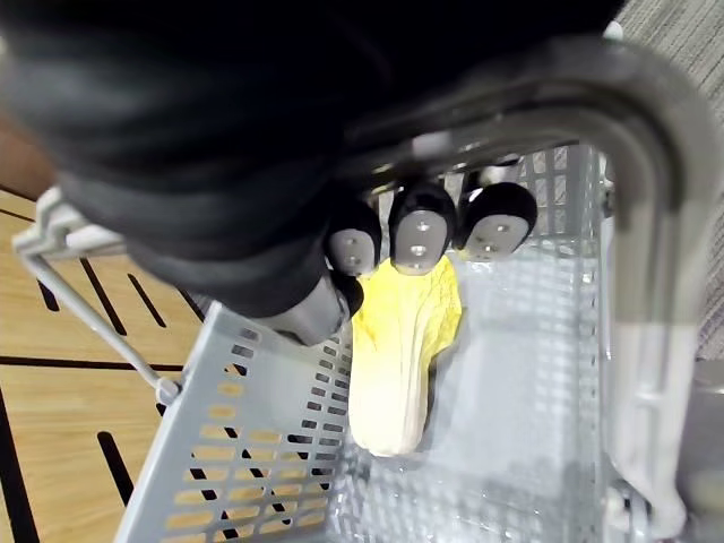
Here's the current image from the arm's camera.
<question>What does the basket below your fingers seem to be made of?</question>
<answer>Grey plastic</answer>
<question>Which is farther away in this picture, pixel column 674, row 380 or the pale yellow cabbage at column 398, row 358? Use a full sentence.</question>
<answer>Depth comparison of pixel column 674, row 380 and the pale yellow cabbage at column 398, row 358: the farther is the pale yellow cabbage at column 398, row 358.</answer>
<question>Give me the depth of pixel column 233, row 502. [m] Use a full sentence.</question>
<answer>The camera sees pixel column 233, row 502 at a depth of 0.242 m.</answer>
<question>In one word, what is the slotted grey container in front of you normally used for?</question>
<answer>Carrying</answer>
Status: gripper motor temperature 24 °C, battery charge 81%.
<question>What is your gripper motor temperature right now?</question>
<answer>My gripper motor temperature is 24 °C.</answer>
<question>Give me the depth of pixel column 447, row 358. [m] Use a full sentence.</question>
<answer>The camera is separated from pixel column 447, row 358 by 0.323 m.</answer>
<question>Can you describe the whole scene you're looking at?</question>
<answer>I'm looking down into a grey plastic basket with slotted sides and a handle. A yellow and white leafy vegetable, like a napa cabbage, lies inside it beneath black and grey robotic fingers. To the left is a light wood-like surface with dark slots.</answer>
